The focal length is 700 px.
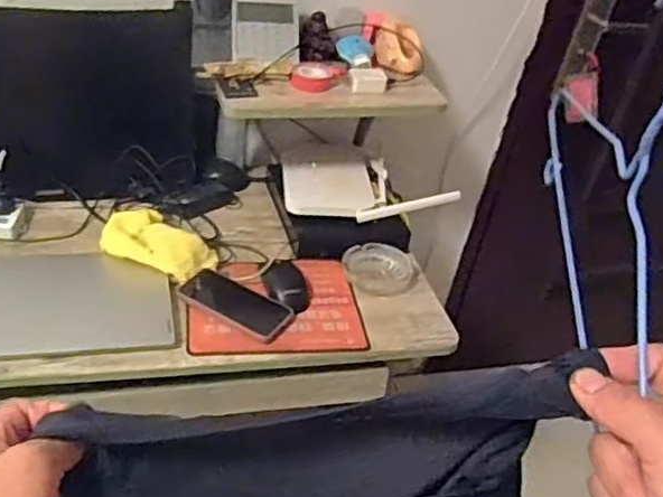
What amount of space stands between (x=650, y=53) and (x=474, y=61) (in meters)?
0.35

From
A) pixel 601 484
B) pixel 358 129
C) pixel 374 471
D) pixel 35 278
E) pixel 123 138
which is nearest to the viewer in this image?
pixel 601 484

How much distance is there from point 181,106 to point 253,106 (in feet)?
0.58

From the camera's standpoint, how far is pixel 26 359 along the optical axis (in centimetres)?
82.7

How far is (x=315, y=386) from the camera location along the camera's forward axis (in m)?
0.94

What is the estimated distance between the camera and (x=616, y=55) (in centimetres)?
147.0

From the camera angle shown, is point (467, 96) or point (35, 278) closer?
point (35, 278)

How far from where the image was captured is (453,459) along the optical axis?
1.293ft

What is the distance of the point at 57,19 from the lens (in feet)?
3.36

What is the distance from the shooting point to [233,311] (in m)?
1.24

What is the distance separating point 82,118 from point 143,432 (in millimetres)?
858

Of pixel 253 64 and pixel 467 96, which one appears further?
pixel 467 96

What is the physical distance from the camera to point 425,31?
1.31 meters

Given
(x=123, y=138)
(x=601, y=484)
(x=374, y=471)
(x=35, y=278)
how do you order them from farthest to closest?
(x=123, y=138)
(x=35, y=278)
(x=374, y=471)
(x=601, y=484)

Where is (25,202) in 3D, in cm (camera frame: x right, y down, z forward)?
(-48.8, -7.4, 107.0)

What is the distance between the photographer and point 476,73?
133.4 cm

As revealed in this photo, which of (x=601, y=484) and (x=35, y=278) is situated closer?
(x=601, y=484)

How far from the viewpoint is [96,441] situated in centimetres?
34.0

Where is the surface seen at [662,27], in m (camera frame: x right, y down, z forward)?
(0.607, -0.411, 1.368)

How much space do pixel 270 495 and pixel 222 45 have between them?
83.6cm

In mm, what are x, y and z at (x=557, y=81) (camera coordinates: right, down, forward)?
(423, -319, 1382)

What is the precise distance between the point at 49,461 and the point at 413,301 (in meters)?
0.79

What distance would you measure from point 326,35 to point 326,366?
549 mm
